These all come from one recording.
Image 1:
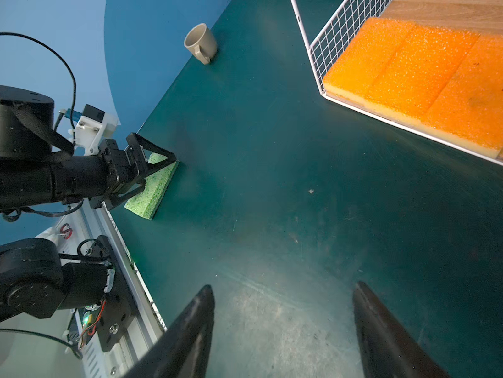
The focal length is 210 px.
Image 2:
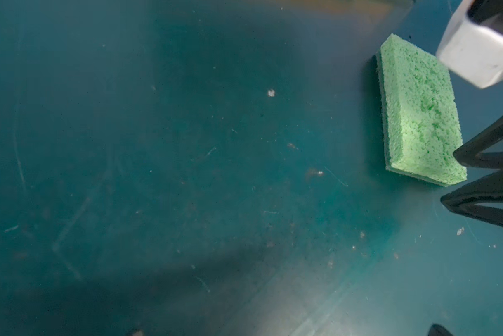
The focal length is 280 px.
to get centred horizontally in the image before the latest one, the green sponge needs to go right.
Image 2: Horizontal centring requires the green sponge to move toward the left.
